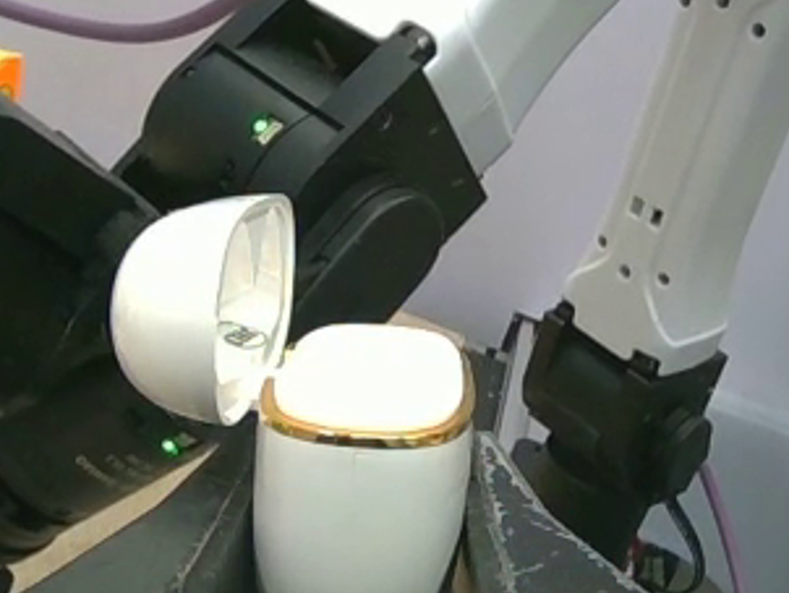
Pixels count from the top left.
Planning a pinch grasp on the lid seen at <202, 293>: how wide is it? Something like 23 mm.
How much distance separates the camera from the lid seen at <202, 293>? It's roughly 116 mm from the lens.
